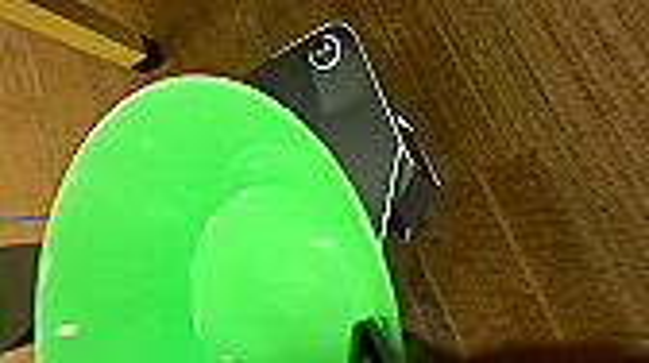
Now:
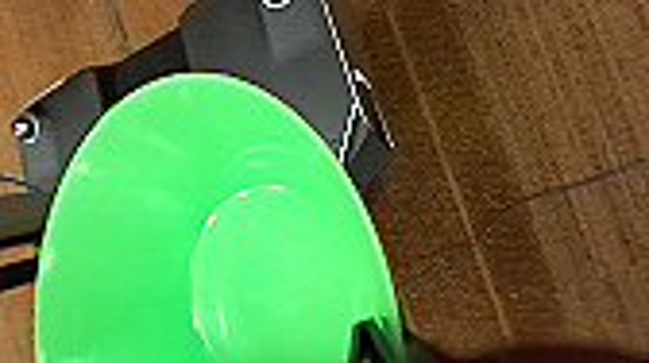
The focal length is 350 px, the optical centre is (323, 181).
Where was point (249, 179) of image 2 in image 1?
moved
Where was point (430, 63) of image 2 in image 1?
[530, 227]
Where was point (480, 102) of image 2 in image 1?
[590, 268]
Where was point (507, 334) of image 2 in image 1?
out of view
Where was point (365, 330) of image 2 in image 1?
on the gripper
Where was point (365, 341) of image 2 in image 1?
on the gripper
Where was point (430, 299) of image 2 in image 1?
out of view
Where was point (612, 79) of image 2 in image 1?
out of view
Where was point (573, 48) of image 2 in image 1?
out of view
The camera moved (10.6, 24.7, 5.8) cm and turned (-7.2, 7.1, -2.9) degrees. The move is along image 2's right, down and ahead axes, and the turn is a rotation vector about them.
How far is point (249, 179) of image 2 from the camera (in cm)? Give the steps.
In image 1: it moved, so can't triangulate
Depth: about 17.8 cm
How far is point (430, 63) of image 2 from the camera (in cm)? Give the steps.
In image 1: (530, 227)
Lens distortion: small
With the camera's turn undone = (530, 227) rotated by (7.2, -7.1, 2.9) degrees = (472, 190)
Shift in y = 190 - 63 = 127 px
Pixels from centre = 190 - 181 = 9 px
Depth = (focal length * move down - pixels from centre * move ahead) / shift = (350 * 24.7 - 9 * 5.8) / 127 = (8645 - 52.2) / 127 = 8592.8 / 127 = 67.7 cm
